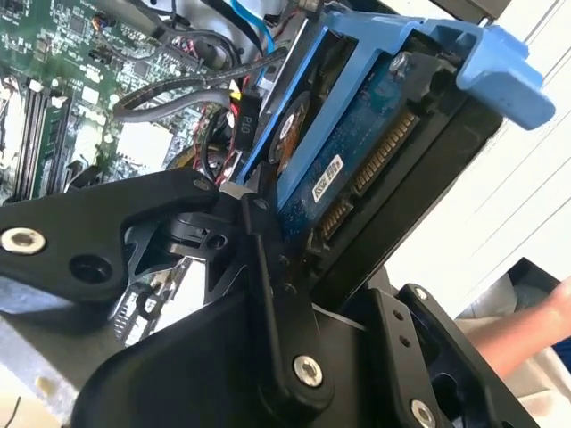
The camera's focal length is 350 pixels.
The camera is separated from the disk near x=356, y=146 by 10.2cm.
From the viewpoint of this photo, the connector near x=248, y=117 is 13.9cm away.
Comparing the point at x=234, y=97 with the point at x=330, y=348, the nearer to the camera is the point at x=330, y=348.
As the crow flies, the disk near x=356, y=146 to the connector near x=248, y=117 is 5.4cm.
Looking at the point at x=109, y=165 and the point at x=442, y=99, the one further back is the point at x=109, y=165.
